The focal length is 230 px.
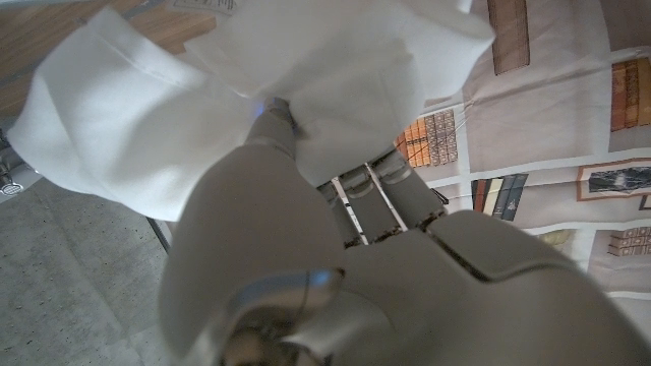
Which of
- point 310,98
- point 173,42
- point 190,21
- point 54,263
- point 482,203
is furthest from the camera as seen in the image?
point 54,263

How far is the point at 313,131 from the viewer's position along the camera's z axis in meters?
0.116

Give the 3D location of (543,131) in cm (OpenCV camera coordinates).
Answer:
(42.6, -10.0, 43.2)

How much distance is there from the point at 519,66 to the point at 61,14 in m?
0.700

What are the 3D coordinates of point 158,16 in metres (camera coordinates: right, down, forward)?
(-0.246, -0.239, 0.343)

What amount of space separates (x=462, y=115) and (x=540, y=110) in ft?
0.414

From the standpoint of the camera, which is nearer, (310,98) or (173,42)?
(310,98)

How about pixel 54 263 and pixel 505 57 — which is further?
pixel 54 263

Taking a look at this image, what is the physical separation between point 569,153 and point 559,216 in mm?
127

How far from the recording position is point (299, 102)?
0.378ft

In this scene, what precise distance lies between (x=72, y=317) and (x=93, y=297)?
0.059 m

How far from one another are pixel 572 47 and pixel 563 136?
0.459 feet

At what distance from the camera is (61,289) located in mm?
669

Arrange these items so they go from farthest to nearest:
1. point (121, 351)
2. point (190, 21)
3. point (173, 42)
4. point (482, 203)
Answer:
point (121, 351)
point (482, 203)
point (173, 42)
point (190, 21)

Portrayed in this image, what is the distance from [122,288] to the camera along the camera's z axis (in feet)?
2.573

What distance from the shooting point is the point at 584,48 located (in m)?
0.382

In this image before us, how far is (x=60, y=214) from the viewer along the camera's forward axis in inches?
26.98

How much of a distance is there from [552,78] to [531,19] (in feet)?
0.335

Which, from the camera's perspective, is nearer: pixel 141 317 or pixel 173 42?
pixel 173 42

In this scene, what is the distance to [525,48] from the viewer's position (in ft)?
1.326

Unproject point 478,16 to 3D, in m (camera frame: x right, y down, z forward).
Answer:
(0.289, -0.289, 0.414)

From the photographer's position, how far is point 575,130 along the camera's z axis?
0.415 meters

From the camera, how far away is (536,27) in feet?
1.288
